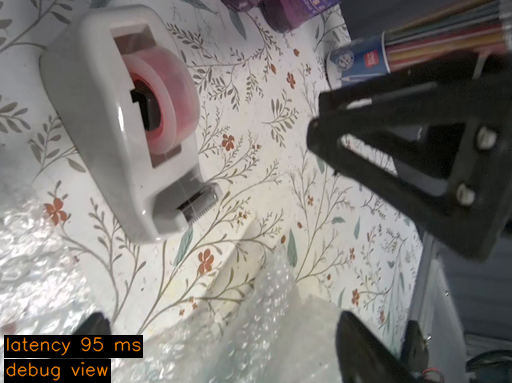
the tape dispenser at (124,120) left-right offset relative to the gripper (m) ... left by 0.045
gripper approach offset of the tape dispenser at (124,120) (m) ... 0.072
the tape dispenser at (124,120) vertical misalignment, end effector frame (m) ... up by 0.037
